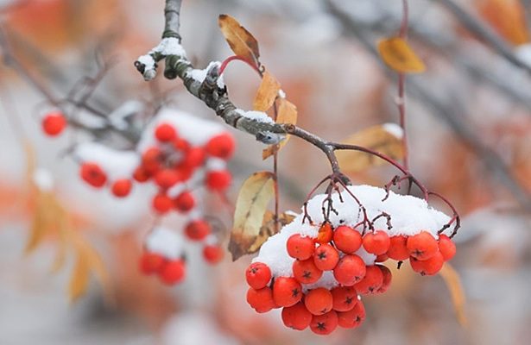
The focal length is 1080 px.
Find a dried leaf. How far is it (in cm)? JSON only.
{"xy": [250, 212], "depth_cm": 34.8}
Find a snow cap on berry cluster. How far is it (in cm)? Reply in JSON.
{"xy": [351, 215], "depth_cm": 31.5}
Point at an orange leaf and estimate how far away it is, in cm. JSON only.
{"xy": [239, 39], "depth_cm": 34.3}
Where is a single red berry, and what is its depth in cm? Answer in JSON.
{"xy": [427, 264], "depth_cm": 31.0}
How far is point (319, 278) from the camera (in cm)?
31.1
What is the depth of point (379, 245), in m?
0.306
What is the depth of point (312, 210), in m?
0.321
